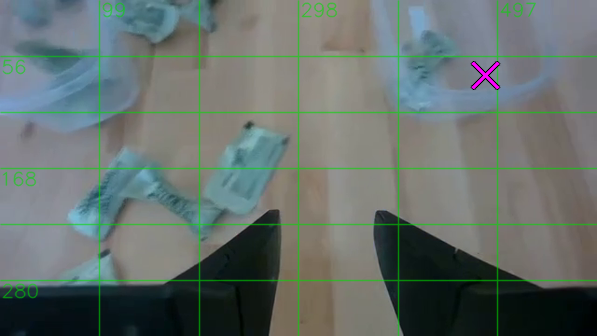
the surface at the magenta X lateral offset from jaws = 12.3 cm right.
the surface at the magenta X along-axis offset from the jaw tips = 13.2 cm.
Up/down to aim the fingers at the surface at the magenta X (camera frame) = Up.
